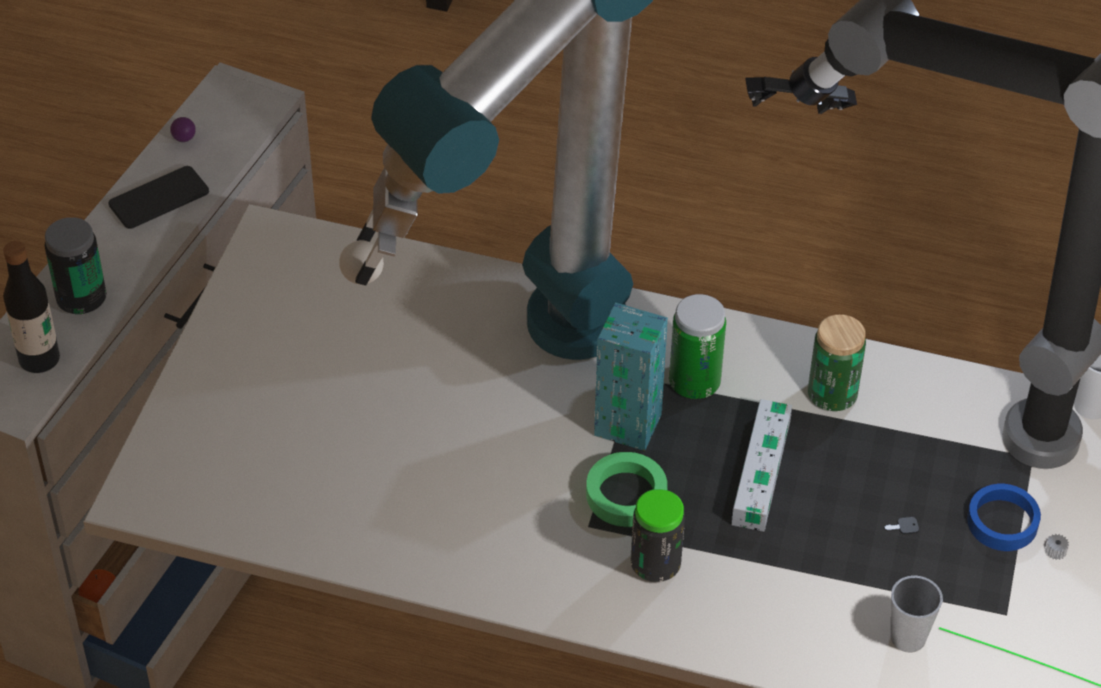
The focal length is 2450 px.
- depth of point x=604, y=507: 3.29 m.
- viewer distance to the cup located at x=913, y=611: 3.18 m.
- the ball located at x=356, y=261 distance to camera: 3.13 m.
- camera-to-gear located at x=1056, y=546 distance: 3.26 m.
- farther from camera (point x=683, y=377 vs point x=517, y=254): Point x=517, y=254.
